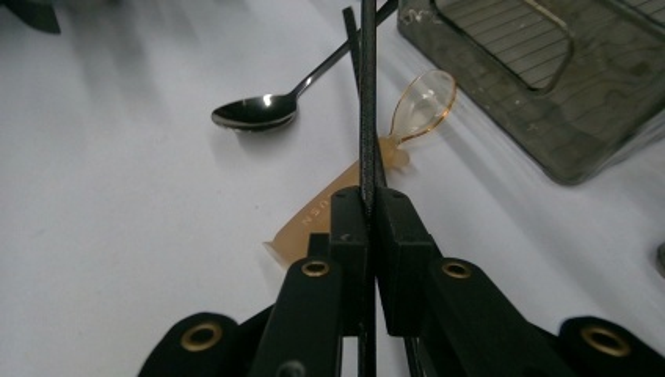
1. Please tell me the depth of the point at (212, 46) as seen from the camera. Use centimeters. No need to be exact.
23 centimeters.
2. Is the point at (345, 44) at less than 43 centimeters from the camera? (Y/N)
Y.
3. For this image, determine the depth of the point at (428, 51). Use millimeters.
205 millimeters.
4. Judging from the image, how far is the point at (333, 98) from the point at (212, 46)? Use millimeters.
100 millimeters.
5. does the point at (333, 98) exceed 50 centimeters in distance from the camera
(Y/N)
N.
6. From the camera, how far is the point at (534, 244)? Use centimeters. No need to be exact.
15 centimeters.
